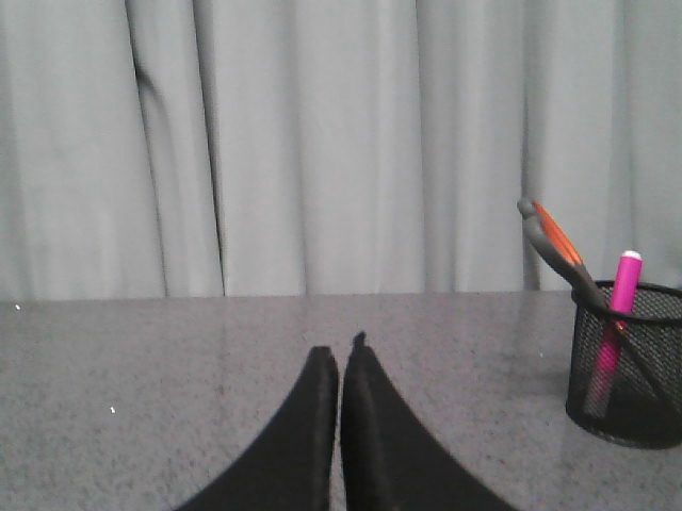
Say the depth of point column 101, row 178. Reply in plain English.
Point column 101, row 178 lies at roughly 625 millimeters from the camera.
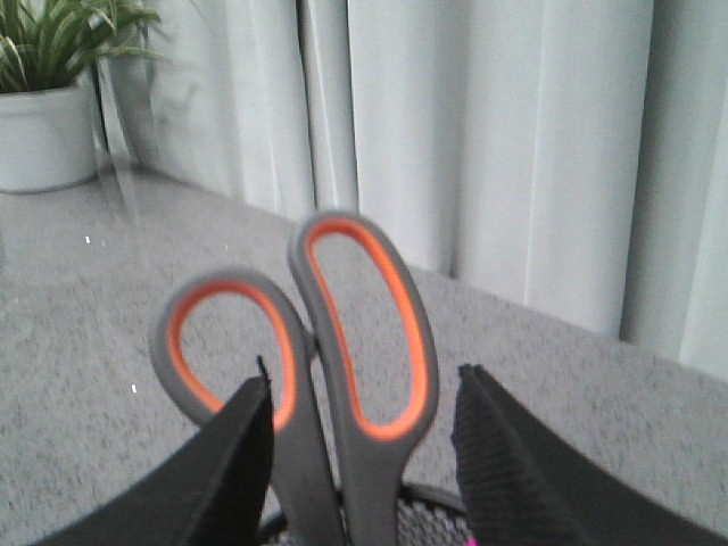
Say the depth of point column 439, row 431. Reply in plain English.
Point column 439, row 431 lies at roughly 324 millimeters from the camera.
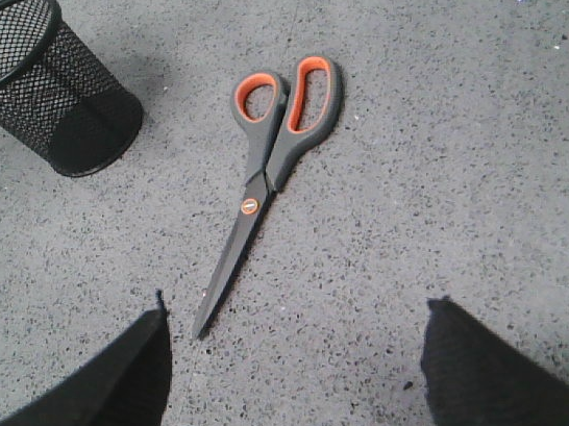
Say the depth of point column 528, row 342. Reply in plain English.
Point column 528, row 342 lies at roughly 224 millimeters from the camera.
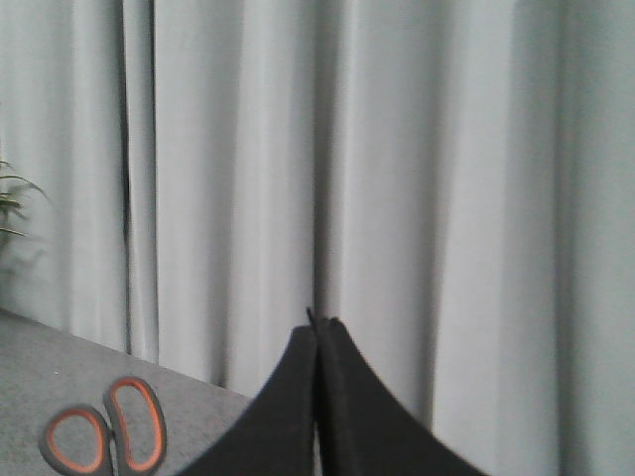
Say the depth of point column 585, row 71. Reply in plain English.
Point column 585, row 71 lies at roughly 455 millimeters from the camera.
